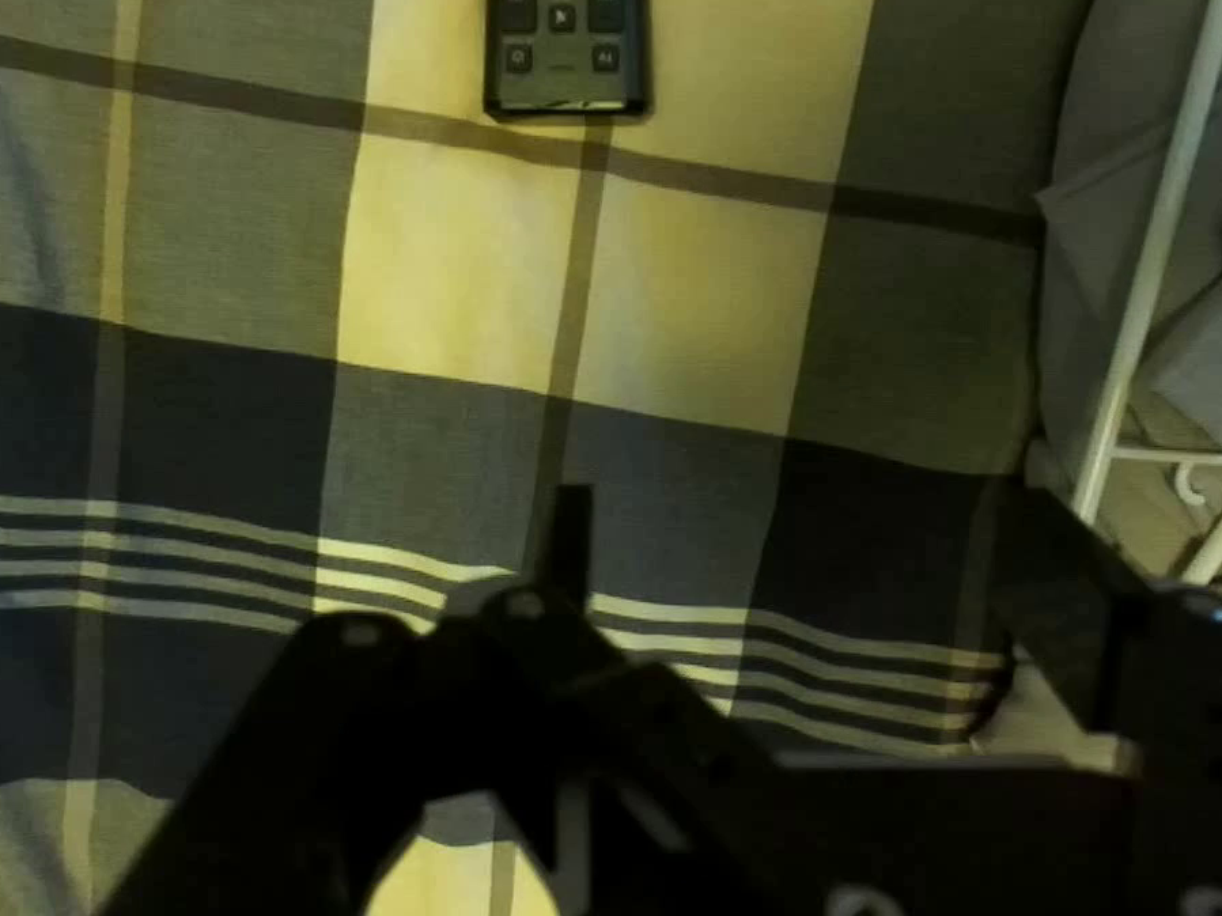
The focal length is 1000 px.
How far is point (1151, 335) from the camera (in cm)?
27.4
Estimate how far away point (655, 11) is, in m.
0.315
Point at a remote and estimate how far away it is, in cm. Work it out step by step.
Location: (567, 34)
Endpoints: (485, 30), (649, 30)
Apparent size = 649 − 485 = 164 px
Actual size ≈ 5.0 cm
Distance from the camera = focal length × actual size / apparent size = 1000 × 5.0 / 164 = 30.5 cm
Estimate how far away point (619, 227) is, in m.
0.326
